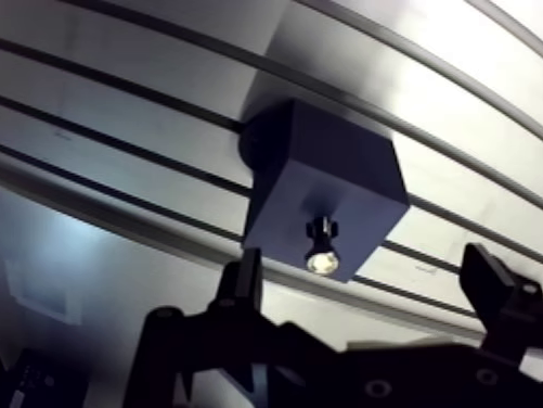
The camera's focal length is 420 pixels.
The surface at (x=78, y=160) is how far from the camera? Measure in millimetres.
Its depth is about 307 millimetres.
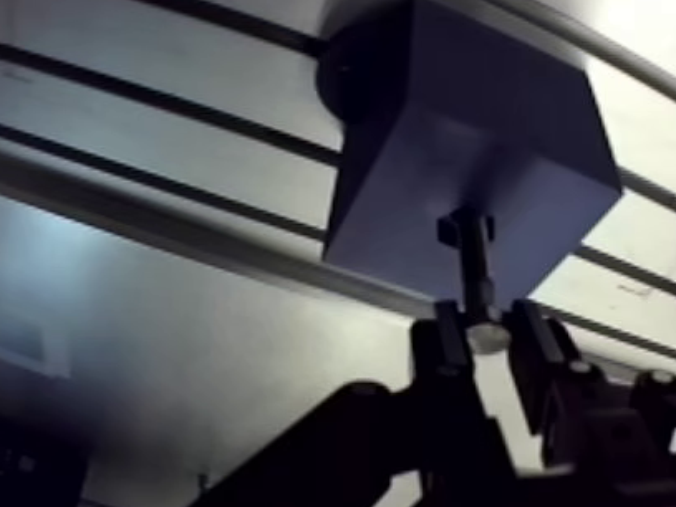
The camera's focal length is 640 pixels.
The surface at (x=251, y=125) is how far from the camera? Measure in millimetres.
Its depth is about 275 millimetres.
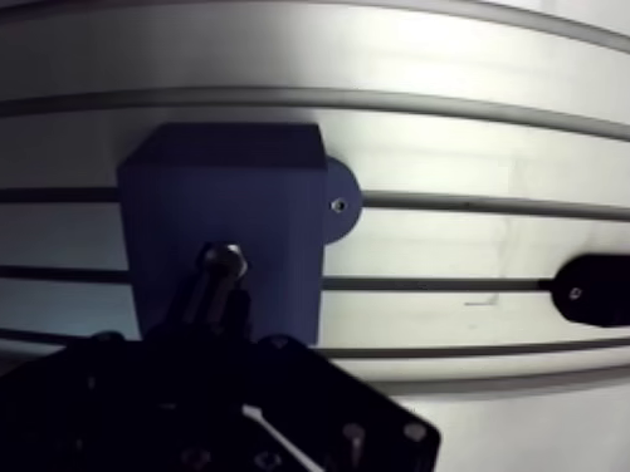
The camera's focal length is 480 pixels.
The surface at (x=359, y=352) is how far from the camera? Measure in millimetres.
Its depth is about 291 millimetres.
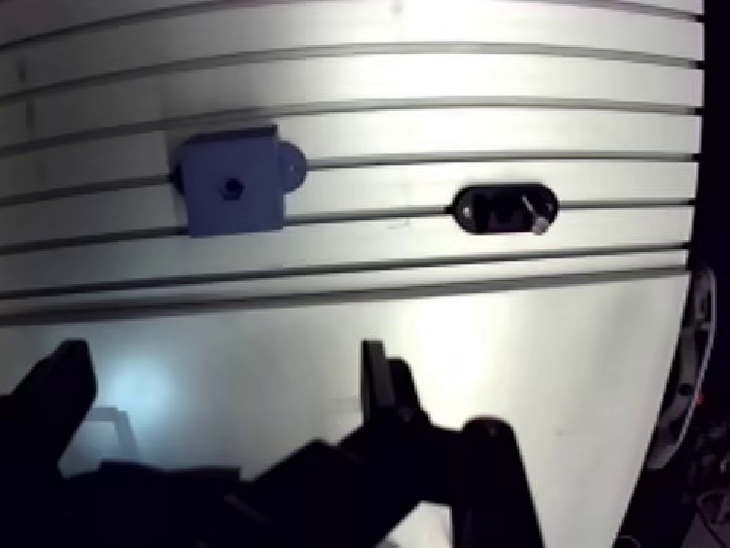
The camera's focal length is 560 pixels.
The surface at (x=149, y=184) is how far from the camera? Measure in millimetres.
Its depth is about 480 millimetres.
